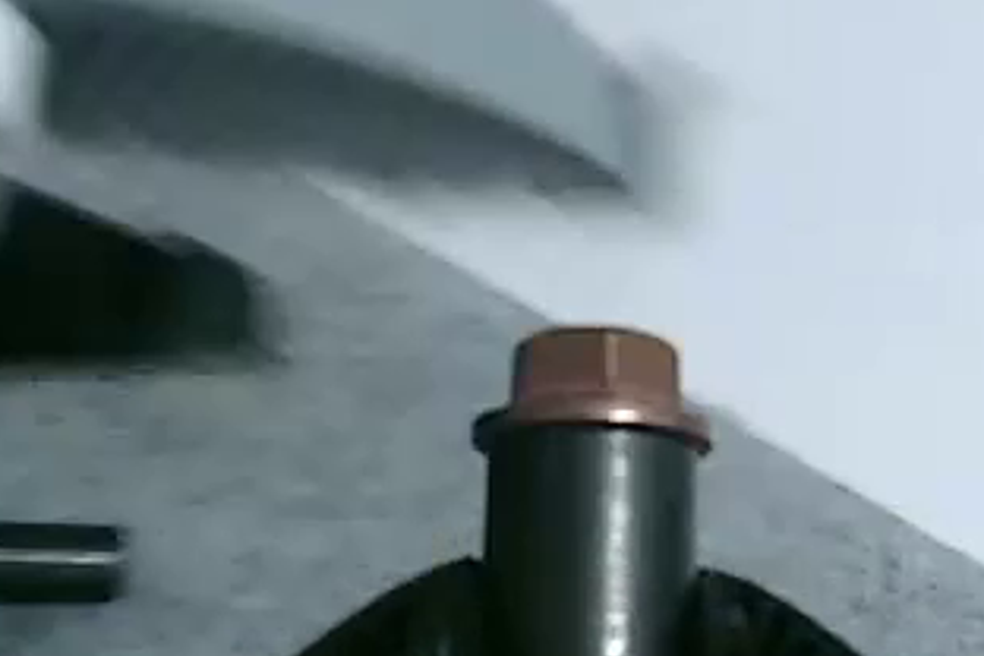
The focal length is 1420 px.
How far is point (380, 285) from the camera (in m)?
0.52
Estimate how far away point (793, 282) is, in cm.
50.0
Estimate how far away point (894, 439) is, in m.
0.49
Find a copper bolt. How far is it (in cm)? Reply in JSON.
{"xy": [594, 380], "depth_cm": 12.4}
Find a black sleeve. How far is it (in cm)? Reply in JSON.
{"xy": [588, 629], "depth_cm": 11.6}
